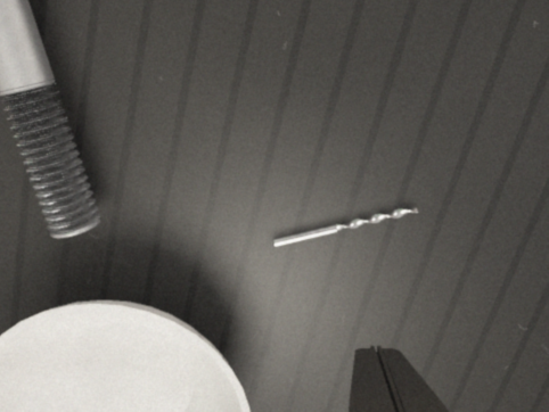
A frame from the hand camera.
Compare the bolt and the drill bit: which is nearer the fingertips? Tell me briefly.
It's the drill bit that's closer.
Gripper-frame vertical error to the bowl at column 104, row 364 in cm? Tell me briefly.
A correction of 7.7 cm down.
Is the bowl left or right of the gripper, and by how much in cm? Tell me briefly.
Close to 9.6 cm left.
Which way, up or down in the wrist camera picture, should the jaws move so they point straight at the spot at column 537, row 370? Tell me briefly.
Camera frame says down.
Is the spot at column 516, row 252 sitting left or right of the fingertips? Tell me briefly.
Going by the photo, right.
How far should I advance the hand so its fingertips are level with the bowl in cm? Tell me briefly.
Approx. 9.5 cm.
